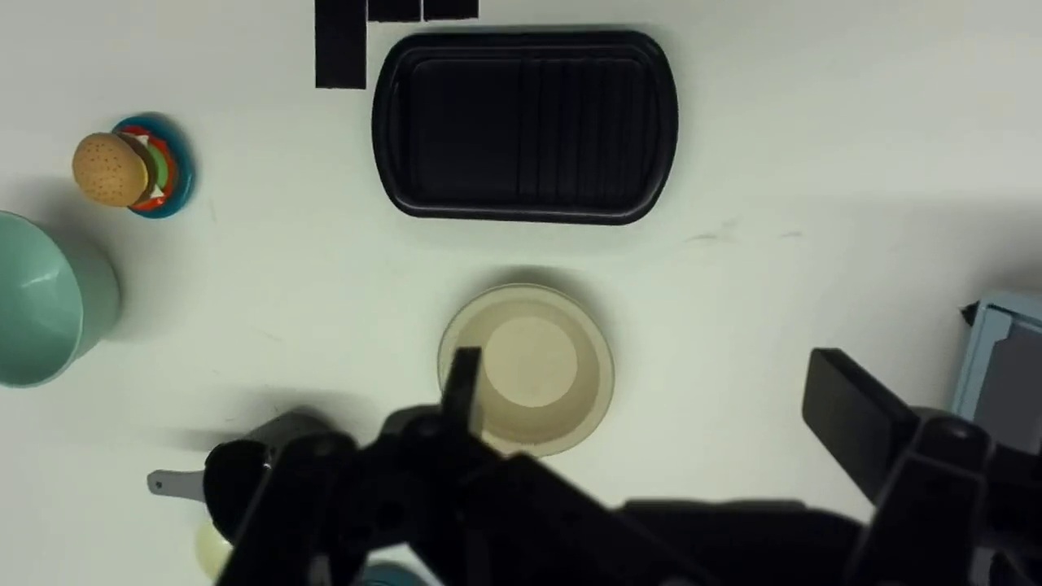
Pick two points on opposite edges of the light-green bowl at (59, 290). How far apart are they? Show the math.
Actual size ≈ 13.8 cm
Endpoints: (59, 230), (59, 373)
Apparent size = 373 − 230 = 143 px
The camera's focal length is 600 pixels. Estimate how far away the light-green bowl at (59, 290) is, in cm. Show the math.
Depth = focal length × actual size ÷ apparent size = 600 × 13.8 ÷ 143 = 57.9 cm
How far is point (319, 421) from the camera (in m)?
0.610
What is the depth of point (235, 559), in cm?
8.4
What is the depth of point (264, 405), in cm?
62.2
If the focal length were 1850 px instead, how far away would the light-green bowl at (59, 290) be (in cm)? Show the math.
Depth = focal length × actual size ÷ apparent size = 1850 × 13.8 ÷ 143 = 178.5 cm
